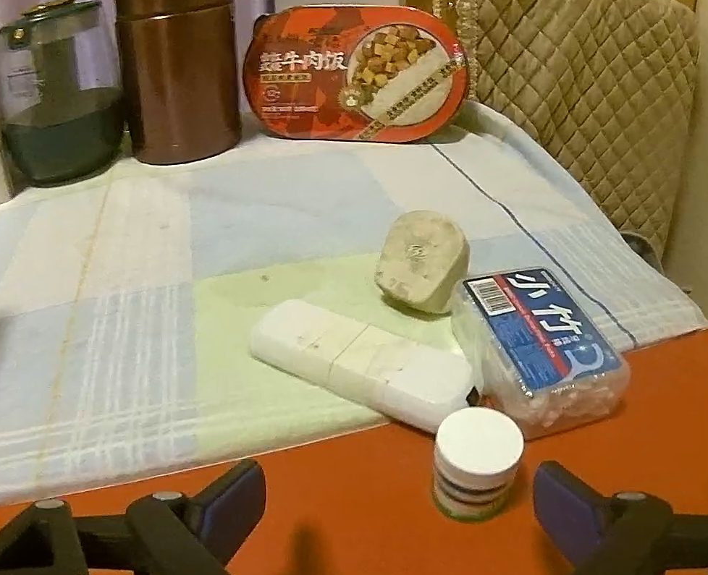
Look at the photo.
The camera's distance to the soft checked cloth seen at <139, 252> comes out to 0.338 metres.
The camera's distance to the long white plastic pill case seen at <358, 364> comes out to 0.231 metres.
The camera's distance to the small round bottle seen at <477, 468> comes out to 0.167 metres.
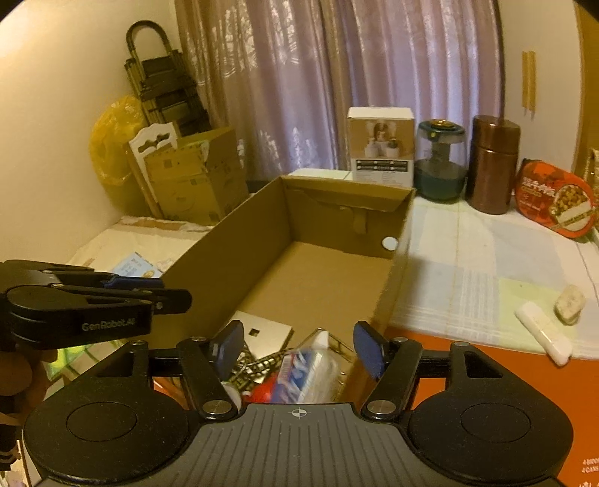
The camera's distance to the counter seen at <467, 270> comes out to 0.379 metres.
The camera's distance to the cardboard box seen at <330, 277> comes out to 0.413 metres.
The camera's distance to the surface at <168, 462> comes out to 0.037 metres.
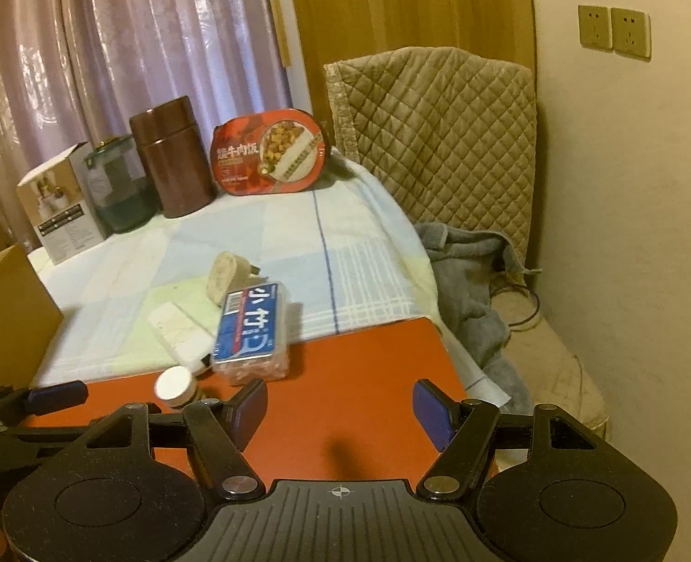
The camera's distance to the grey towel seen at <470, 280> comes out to 0.670 metres.
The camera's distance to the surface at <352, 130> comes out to 0.541 metres.
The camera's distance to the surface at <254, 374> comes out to 0.240 metres.
